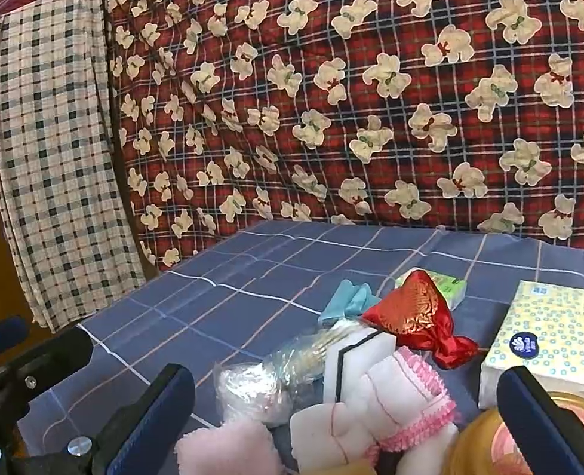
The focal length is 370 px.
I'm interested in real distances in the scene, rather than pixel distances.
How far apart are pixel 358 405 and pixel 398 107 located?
0.441 metres

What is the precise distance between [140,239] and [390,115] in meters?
0.787

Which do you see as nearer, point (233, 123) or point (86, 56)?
point (233, 123)

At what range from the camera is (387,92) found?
504 mm

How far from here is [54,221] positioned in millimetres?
884

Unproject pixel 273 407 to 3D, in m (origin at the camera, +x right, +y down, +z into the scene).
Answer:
(-0.016, 0.121, 0.244)

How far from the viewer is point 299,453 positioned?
18.8 cm

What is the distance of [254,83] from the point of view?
641 mm

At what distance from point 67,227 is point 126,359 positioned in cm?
72.6

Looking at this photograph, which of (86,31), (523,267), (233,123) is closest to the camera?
(523,267)

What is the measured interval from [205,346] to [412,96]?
1.416ft

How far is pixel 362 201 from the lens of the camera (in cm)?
62.1

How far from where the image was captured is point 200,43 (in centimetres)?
68.6

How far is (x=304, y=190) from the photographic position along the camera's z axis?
27.40 inches

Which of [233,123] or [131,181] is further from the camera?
[131,181]

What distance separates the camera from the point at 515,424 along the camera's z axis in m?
0.079

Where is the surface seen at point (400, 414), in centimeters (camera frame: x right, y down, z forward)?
(5.8, 9.9, 18.1)

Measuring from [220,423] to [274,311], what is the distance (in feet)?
0.554

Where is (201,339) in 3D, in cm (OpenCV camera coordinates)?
(-10.3, 11.1, 39.1)

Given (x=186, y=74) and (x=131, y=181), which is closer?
(x=186, y=74)

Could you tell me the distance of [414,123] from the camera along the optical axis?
504 mm

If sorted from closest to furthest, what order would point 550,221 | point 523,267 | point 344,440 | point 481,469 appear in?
point 481,469, point 344,440, point 523,267, point 550,221

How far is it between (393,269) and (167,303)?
308 mm
